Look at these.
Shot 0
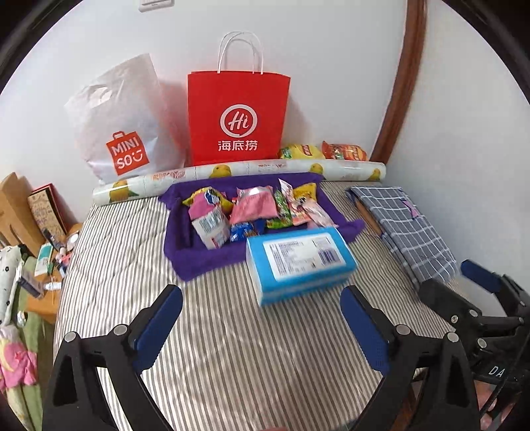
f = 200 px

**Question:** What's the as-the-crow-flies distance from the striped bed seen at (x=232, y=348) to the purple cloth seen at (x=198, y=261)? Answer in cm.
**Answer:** It comes to 13.6 centimeters.

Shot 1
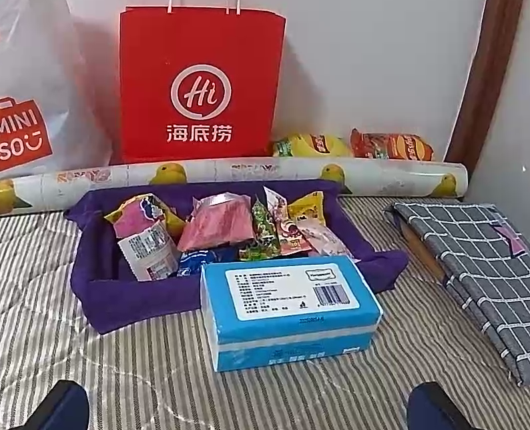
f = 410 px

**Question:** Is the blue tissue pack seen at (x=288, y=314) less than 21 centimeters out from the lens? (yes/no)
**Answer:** no

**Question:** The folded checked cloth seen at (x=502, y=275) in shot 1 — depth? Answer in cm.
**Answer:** Somewhere near 50.3 centimeters.

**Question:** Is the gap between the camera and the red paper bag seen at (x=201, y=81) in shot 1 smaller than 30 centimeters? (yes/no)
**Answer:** no

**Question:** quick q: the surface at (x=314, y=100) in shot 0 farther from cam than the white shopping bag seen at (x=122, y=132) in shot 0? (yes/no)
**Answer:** yes

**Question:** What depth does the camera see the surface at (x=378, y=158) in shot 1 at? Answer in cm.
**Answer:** It's roughly 74.8 centimeters from the lens.

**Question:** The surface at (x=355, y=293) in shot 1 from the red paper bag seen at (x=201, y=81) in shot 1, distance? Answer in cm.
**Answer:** I'd say 35.9 centimeters.

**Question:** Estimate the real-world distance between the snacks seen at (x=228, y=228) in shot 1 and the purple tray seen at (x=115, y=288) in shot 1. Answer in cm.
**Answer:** ~14.2 centimeters

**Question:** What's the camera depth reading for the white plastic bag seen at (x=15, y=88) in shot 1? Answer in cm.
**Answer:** 44.7 centimeters from the camera.

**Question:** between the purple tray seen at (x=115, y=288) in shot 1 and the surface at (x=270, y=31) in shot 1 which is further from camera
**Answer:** The surface at (x=270, y=31) in shot 1 is the farther one.

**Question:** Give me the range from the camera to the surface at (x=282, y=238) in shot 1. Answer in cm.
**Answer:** I'd say 47.3 centimeters.

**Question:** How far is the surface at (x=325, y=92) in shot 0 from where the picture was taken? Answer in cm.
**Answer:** The camera is 50.2 centimeters from the surface at (x=325, y=92) in shot 0.

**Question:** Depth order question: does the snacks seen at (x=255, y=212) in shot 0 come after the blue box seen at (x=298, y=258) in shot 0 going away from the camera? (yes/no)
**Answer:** yes

